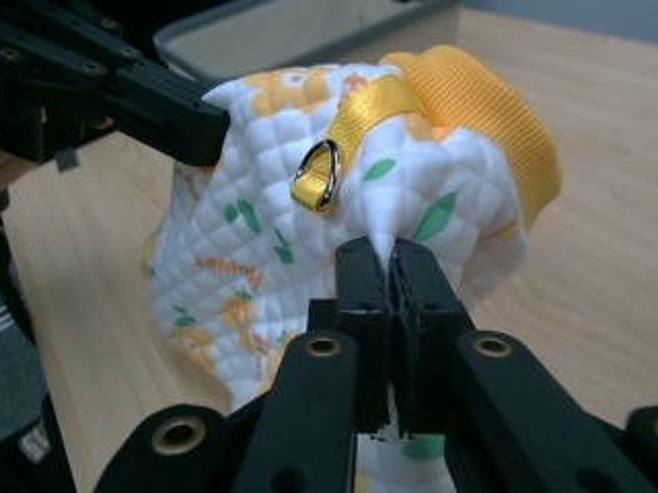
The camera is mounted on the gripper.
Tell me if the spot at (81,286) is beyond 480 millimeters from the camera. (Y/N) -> N
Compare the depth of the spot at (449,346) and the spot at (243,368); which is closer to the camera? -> spot at (449,346)
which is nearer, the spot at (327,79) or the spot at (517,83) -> spot at (327,79)
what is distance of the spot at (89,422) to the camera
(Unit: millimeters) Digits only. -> 248
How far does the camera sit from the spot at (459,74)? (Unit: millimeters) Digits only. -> 128
